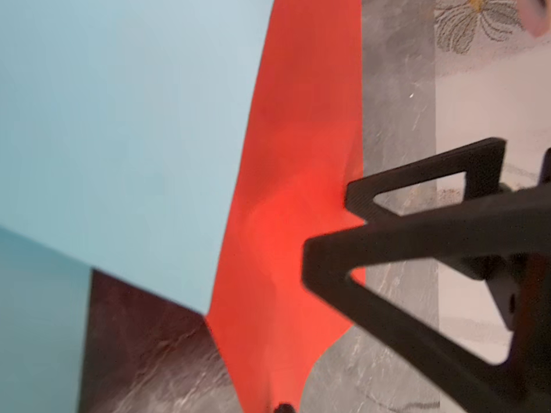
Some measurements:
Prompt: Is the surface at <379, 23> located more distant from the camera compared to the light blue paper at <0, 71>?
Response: yep

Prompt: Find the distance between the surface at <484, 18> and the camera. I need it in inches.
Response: I'd estimate 17.0 inches.

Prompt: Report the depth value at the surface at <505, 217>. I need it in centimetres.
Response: Its depth is about 8.8 centimetres.

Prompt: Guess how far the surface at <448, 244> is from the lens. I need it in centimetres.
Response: Estimated at 9.5 centimetres.

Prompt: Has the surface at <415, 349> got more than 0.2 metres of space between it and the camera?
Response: nope

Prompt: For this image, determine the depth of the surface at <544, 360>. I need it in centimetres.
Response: It's 9.3 centimetres away.

